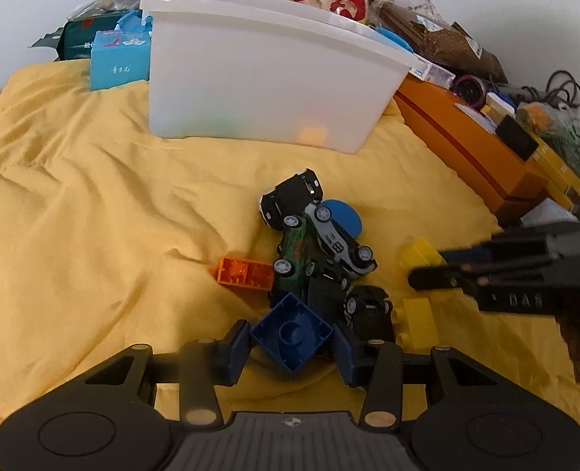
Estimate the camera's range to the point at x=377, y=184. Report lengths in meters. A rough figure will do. 0.31 m.
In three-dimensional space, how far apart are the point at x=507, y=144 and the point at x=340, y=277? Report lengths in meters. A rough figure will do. 0.36 m.
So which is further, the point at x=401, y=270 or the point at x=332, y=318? The point at x=401, y=270.
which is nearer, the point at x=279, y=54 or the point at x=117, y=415 The point at x=117, y=415.
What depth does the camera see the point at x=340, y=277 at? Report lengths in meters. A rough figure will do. 0.18 m.
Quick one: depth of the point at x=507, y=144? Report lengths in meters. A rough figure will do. 0.34 m.
